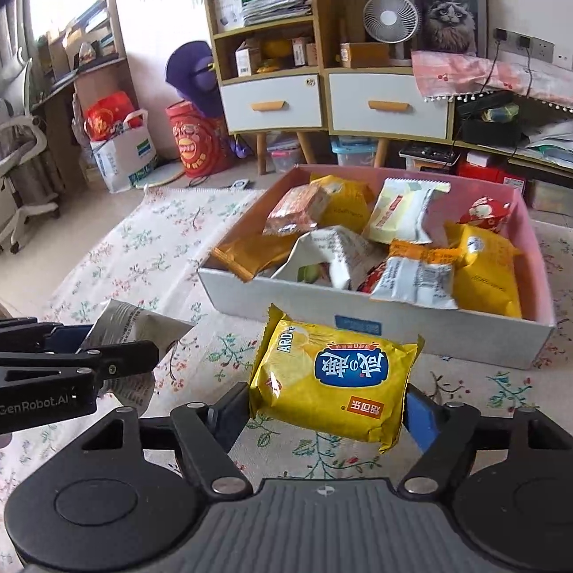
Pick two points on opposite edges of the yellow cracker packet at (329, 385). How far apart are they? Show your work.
Real span ≈ 4.2 cm
Edges: (317, 430), (345, 330)
Span in pixels = √((345 − 317)² + (430 − 330)²) = 104 px
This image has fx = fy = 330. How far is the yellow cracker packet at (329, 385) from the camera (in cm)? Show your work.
Distance = focal length × real span / span in pixels = 330 × 4.2 / 104 = 13.3 cm
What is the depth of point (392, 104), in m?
0.820
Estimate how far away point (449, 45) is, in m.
0.792
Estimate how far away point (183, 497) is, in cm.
4.9
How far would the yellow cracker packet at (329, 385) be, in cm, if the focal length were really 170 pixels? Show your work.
Distance = focal length × real span / span in pixels = 170 × 4.2 / 104 = 6.9 cm
